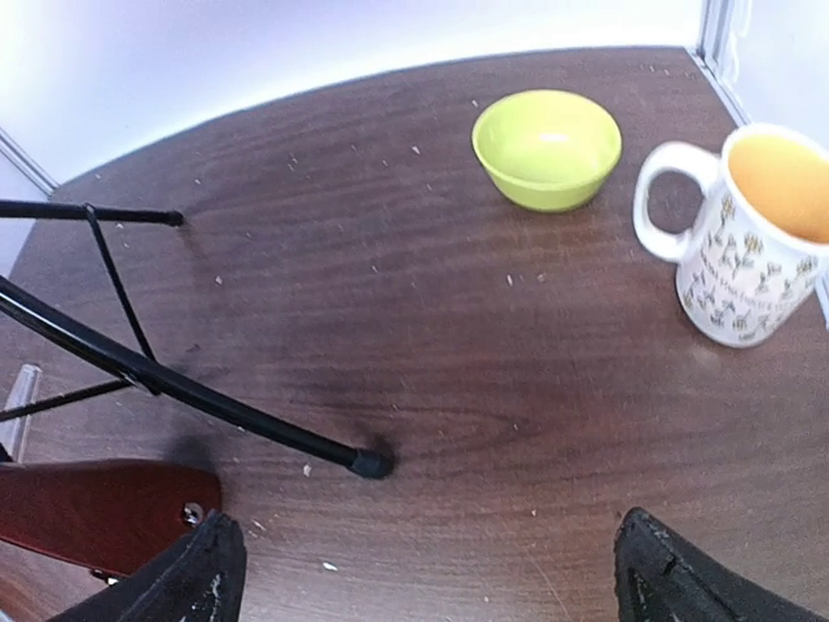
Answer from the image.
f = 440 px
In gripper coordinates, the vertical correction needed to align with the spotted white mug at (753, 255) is 1.6 inches up.
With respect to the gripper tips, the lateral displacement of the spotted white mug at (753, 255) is 6.5 inches right.
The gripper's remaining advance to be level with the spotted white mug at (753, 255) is 4.4 inches.
